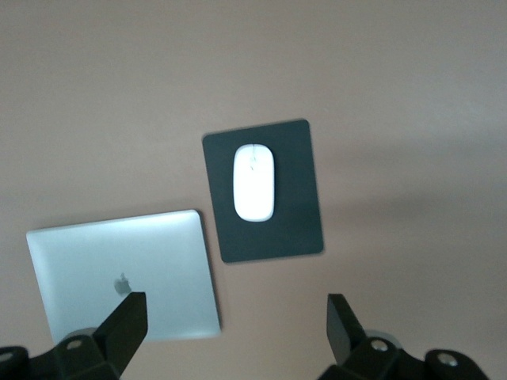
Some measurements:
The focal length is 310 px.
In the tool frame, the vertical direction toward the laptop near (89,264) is down.
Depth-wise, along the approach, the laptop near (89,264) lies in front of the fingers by 33.9 centimeters.
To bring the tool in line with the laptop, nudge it left.
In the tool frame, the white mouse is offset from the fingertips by 0.8 centimeters to the right, 8.2 centimeters up and 28.9 centimeters forward.
